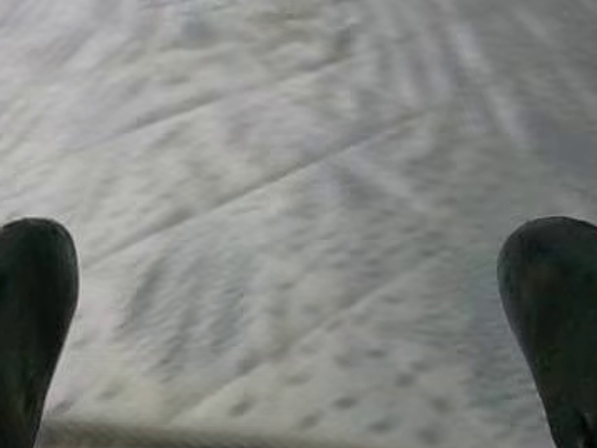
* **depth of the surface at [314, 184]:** 39.4 cm
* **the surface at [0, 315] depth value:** 7.0 cm
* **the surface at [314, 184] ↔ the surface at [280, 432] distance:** 16.8 cm
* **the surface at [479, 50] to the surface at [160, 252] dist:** 35.9 cm
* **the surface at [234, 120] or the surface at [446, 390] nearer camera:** the surface at [446, 390]
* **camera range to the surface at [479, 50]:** 57.4 cm
